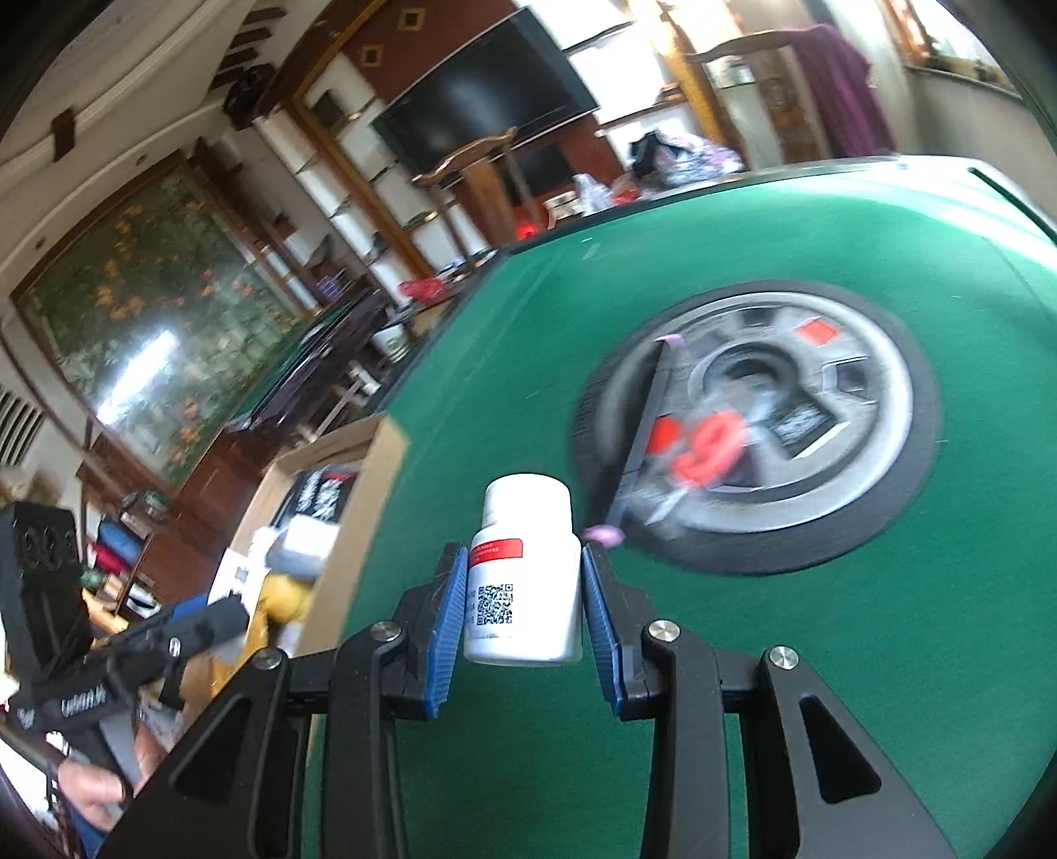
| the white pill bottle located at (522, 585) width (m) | 0.03 |
